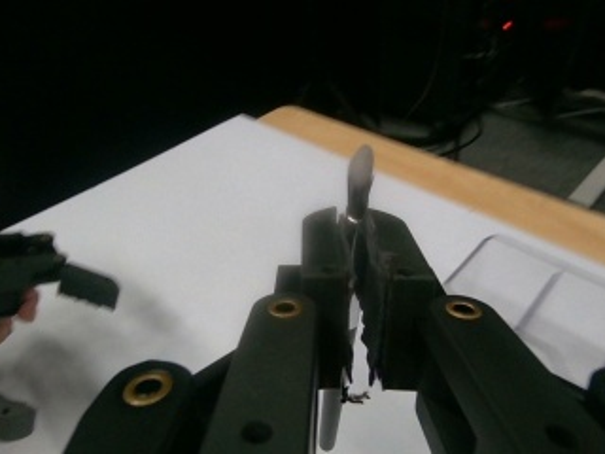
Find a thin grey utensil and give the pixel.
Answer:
[360, 178]

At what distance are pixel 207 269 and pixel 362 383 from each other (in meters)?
0.19

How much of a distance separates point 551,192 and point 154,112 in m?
1.35

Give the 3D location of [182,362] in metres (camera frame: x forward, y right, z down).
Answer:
(0.331, -0.096, 0.108)

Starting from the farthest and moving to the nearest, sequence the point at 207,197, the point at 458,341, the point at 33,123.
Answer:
the point at 33,123, the point at 207,197, the point at 458,341

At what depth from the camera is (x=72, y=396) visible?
318 mm

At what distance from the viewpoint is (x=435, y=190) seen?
500mm

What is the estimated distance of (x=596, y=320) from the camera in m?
0.24

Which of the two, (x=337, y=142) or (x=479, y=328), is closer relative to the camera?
(x=479, y=328)

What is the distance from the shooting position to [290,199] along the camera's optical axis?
47.9cm

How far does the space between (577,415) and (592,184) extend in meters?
1.69

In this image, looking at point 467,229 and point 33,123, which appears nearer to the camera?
point 467,229

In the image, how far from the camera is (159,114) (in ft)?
3.56

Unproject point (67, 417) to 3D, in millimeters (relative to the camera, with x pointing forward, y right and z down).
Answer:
(305, -174, 141)

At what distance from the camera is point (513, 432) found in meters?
0.05

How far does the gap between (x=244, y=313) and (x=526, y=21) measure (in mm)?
2015

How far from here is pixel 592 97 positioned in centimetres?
193.7

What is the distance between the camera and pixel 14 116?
834 mm
